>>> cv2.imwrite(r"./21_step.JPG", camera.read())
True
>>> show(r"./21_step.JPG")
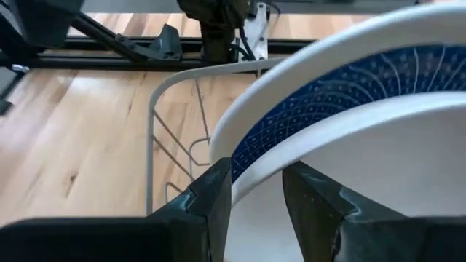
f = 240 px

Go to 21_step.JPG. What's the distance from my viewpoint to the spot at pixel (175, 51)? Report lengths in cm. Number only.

41.8

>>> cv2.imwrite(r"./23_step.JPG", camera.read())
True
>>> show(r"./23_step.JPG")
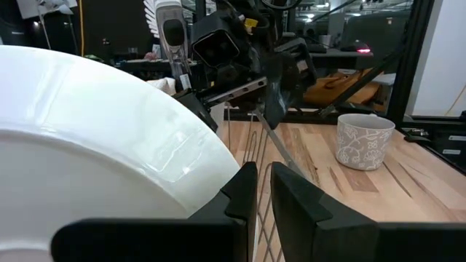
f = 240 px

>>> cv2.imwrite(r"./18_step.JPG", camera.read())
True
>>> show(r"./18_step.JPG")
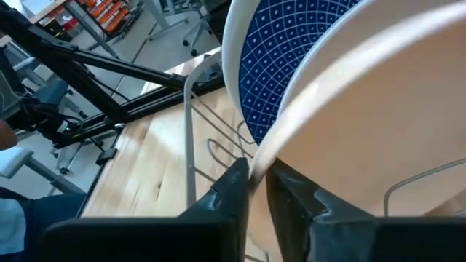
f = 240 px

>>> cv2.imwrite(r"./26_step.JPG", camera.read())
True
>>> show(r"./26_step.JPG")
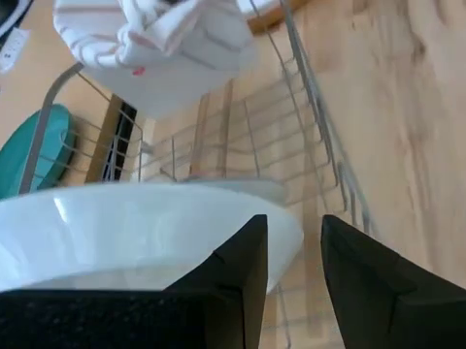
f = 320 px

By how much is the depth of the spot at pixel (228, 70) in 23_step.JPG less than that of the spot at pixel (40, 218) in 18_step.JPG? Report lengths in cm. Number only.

38.6

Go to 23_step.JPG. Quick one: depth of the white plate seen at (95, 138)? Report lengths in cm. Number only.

10.2

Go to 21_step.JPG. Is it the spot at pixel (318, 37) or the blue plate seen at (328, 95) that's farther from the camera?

spot at pixel (318, 37)

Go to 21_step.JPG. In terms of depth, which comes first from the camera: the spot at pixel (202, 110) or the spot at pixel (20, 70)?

spot at pixel (202, 110)

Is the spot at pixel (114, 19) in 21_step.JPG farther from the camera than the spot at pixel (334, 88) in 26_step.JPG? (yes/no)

yes

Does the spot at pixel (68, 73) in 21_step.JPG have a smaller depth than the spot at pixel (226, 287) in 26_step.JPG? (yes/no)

no

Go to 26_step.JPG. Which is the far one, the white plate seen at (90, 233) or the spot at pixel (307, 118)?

spot at pixel (307, 118)

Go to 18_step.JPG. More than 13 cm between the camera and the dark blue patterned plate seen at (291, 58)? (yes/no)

yes

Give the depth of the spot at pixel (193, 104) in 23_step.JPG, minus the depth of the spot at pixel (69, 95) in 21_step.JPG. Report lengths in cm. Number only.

-11.9

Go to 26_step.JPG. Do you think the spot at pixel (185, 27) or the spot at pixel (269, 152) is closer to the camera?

spot at pixel (185, 27)

